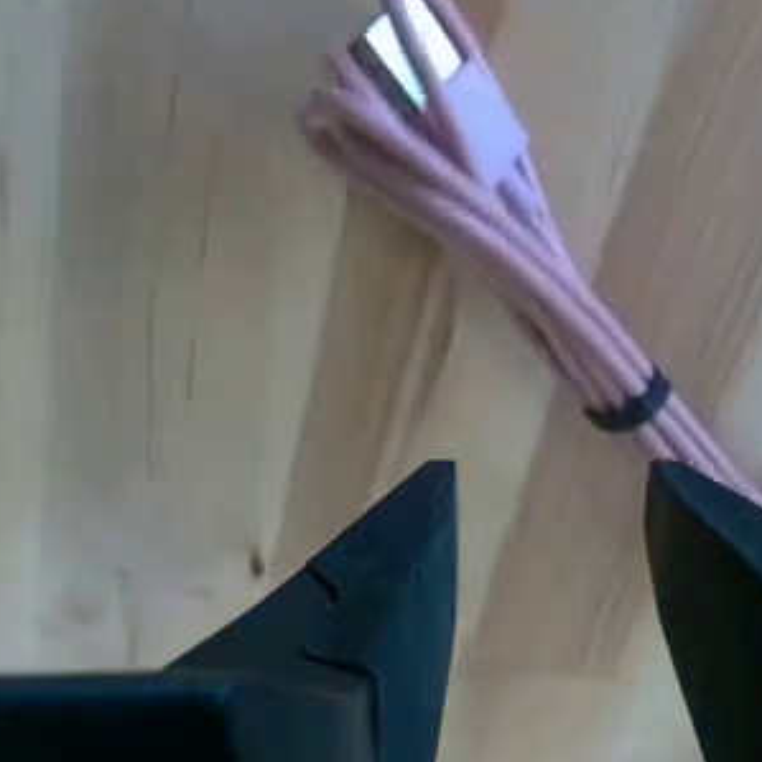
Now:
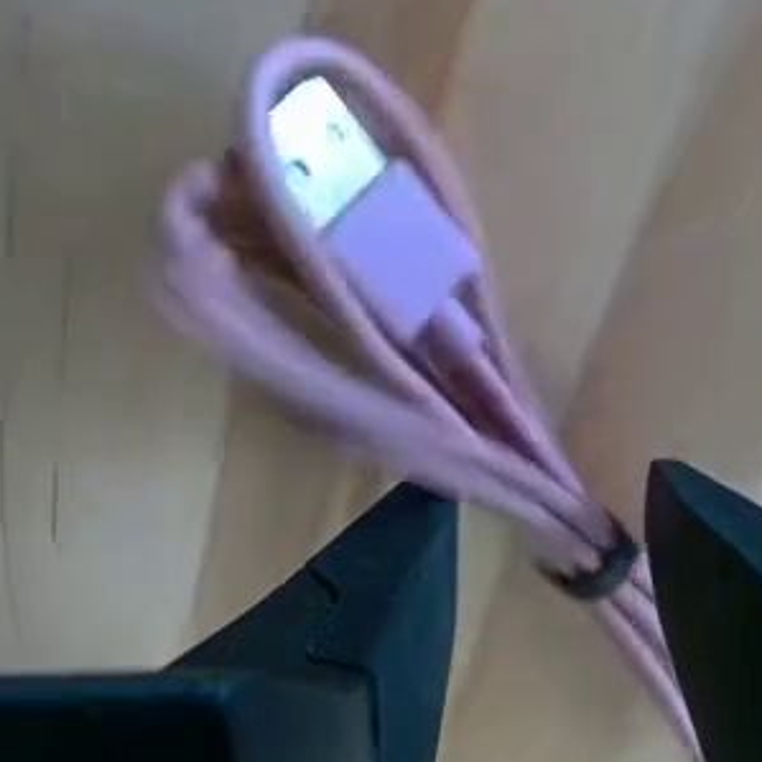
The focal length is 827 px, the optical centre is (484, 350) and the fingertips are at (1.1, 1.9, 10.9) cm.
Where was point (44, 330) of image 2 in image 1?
[192, 201]
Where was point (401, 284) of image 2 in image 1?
[480, 144]
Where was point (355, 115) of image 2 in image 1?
[440, 24]
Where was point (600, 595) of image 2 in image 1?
[636, 422]
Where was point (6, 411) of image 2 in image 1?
[156, 279]
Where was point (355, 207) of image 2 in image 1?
[446, 88]
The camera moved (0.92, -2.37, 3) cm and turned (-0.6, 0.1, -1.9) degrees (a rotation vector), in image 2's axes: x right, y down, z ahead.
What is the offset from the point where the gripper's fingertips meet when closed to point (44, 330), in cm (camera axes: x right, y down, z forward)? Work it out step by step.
In image 1: (192, 201)
Lens distortion: small
Corrected for the turn = (192, 201) rotated by (0.6, -0.1, 1.9) degrees = (195, 182)
Shift in x = 195 - 44 = 151 px
Pixels from centre = 195 - 484 = -289 px
Depth = (focal length × move right - pixels from centre × move ahead) / shift = (827 × 0.92 - (-289) × 3) / 151 = (760.84 - (-867)) / 151 = 1627.84 / 151 = 10.8 cm
Right of the camera = (x - centre x) × depth / focal length = (44 - 484) × 10.8 / 827 = -5.7 cm
Down from the camera = (y - centre y) × depth / focal length = (330 - 350) × 10.8 / 827 = -0.3 cm
Offset = (right, down, depth) - fingertips = (-5.7, -0.3, 10.8) - (1.1, 1.9, 10.9) = (-6.8, -2.2, -0.1) cm
If I closed now, would that point be between the fingertips? no
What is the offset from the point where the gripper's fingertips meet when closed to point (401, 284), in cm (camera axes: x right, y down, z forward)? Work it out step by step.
In image 1: (480, 144)
Lens distortion: small
Corrected for the turn = (480, 144) rotated by (0.6, -0.1, 1.9) degrees = (486, 135)
Shift in y = 135 - 284 = -149 px
Pixels from centre = 135 - 350 = -215 px
Depth = (focal length × move down - pixels from centre × move ahead) / shift = (827 × (-2.37) - (-215) × 3) / (-149) = (-1959.99 - (-645)) / (-149) = -1314.99 / (-149) = 8.8 cm
Right of the camera = (x - centre x) × depth / focal length = (401 - 484) × 8.8 / 827 = -0.9 cm
Down from the camera = (y - centre y) × depth / focal length = (284 - 350) × 8.8 / 827 = -0.7 cm
Offset = (right, down, depth) - fingertips = (-0.9, -0.7, 8.8) - (1.1, 1.9, 10.9) = (-2.0, -2.6, -2.1) cm
If I closed now, would that point be between the fingertips? no
